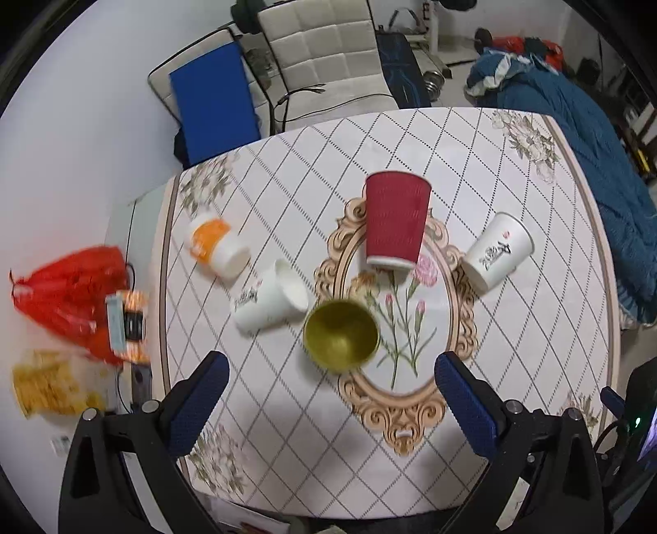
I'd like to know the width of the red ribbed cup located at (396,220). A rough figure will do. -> 73 mm.
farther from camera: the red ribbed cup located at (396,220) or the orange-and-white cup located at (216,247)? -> The orange-and-white cup.
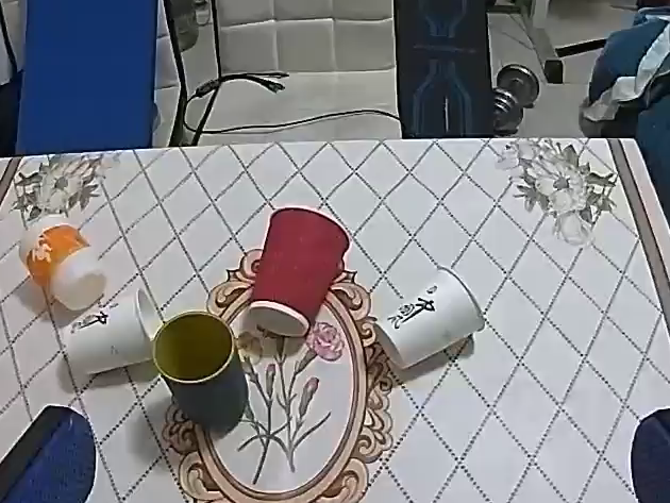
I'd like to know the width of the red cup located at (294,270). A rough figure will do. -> 75 mm.
